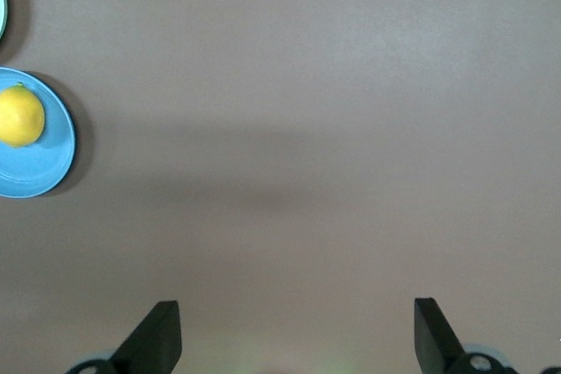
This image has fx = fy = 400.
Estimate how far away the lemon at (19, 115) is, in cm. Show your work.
True size ≈ 9.2 cm
Edge pixels: (19, 83), (19, 146)
Size in pixels = 146 - 83 = 63 px
Distance = focal length · true size / size in pixels = 400 · 9.2 / 63 = 58.4 cm
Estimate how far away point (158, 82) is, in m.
0.595
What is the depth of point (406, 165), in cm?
61.1
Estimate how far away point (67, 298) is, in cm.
67.9
